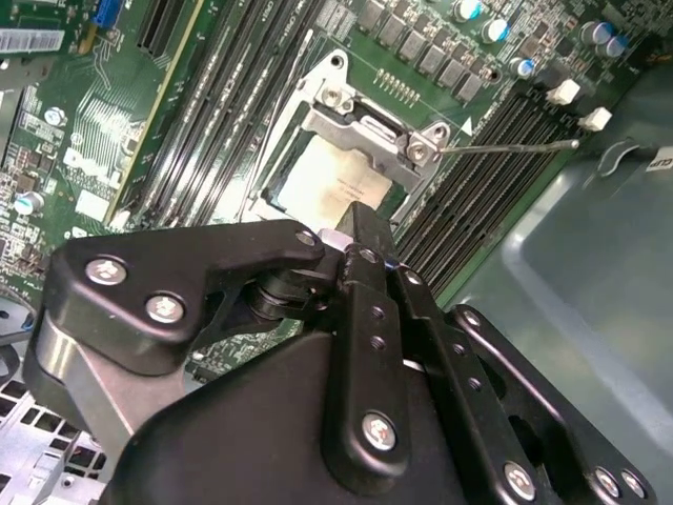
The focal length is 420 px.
The z-distance from the camera to the surface at <497, 487> is 6 cm.
In terms of distance to the camera, between the surface at <62, 354> and the surface at <338, 128> the larger belongs to the surface at <338, 128>.
The distance between the camera and the surface at <57, 385> comes out to 7 cm.
The depth of the surface at <532, 469> is 7 cm.
The surface at <524, 190> is at a depth of 21 cm.
The straight-line distance between the surface at <497, 487> and the surface at <524, 190> is 17 cm.
The camera sees the surface at <101, 267> at a depth of 7 cm.
